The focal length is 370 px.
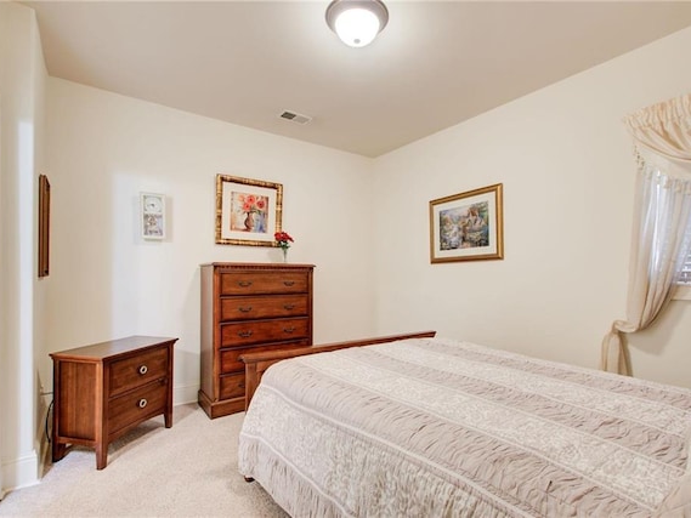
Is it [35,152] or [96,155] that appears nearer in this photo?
[35,152]

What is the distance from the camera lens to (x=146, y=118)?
305 centimetres

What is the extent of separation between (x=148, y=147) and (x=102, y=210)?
0.64m

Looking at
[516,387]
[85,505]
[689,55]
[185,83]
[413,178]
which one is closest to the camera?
[516,387]

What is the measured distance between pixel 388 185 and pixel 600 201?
225 cm

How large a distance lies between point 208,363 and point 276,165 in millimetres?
1999

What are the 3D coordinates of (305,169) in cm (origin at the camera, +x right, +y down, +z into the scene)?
(-43, -97, 394)

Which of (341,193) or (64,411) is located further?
(341,193)

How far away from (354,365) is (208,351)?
1.63 meters

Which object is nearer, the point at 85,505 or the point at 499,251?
the point at 85,505

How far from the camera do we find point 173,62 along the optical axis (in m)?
2.48

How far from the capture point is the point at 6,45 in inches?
76.1

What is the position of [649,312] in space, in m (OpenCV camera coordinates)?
(1.81, 0.32, 2.15)

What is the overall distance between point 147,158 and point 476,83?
2.69 m

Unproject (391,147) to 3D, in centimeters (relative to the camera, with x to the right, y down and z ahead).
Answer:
(52, -126, 410)

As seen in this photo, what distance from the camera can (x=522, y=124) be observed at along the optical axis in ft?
9.53

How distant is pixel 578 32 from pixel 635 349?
1.97 meters

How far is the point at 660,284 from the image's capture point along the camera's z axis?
210cm

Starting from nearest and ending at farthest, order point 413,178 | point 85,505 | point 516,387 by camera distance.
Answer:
1. point 516,387
2. point 85,505
3. point 413,178

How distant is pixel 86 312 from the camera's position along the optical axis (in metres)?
2.78

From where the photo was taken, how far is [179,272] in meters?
3.18

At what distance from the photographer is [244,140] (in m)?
3.54

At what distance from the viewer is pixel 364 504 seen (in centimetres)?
114
